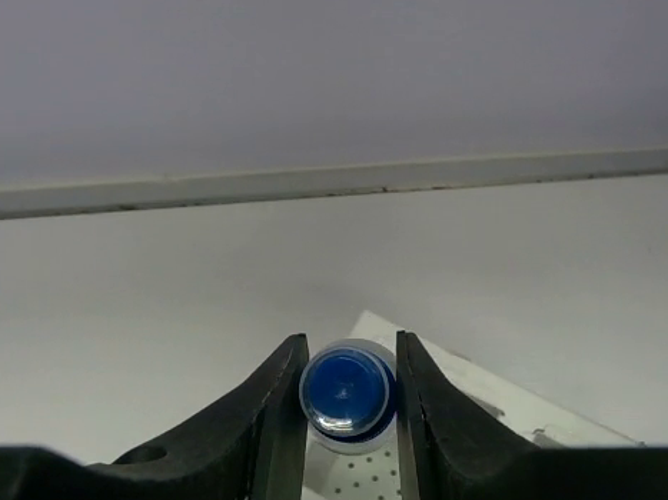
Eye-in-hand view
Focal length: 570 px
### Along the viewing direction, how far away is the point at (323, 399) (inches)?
4.4

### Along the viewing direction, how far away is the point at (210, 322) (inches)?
17.1

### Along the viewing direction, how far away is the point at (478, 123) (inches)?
18.6

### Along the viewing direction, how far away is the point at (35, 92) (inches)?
16.7

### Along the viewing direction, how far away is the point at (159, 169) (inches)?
19.9

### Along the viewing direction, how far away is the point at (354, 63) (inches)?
16.1

